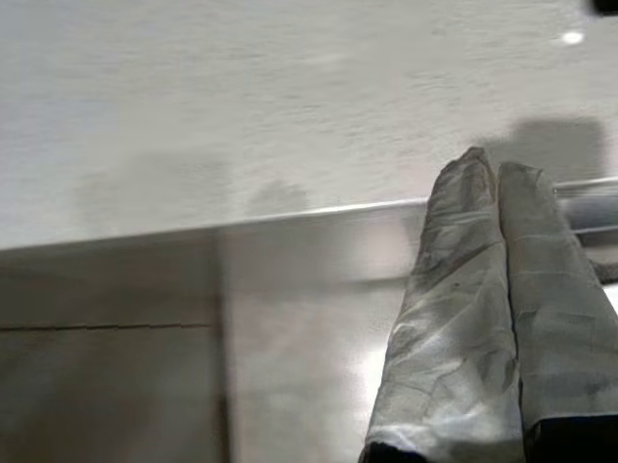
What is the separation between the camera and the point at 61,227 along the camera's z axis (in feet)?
1.309

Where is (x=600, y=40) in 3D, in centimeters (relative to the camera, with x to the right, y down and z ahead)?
(17.4, -11.5, 35.3)

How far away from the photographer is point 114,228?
15.48 inches

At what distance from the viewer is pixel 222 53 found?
39.6 cm

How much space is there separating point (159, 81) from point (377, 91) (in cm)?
13.1

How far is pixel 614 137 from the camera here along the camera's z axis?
0.343m

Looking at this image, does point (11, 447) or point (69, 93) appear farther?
point (11, 447)

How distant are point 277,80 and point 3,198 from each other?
17.3cm

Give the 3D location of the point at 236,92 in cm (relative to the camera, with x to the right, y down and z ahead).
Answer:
(-4.1, -8.3, 39.1)

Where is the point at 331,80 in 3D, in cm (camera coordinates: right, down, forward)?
(1.5, -9.0, 38.1)

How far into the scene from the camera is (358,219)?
0.371 meters

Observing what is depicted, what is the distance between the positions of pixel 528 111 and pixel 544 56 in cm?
3.7

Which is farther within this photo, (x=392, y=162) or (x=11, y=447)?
(x=11, y=447)

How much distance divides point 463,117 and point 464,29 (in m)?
0.056

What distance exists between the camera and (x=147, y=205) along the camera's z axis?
391mm

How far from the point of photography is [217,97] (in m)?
0.393

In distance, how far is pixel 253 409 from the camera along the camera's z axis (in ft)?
3.951

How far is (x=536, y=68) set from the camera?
1.174ft

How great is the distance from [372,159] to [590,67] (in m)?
0.141

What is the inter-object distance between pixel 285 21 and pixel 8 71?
170 millimetres

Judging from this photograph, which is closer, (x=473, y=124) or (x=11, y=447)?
(x=473, y=124)
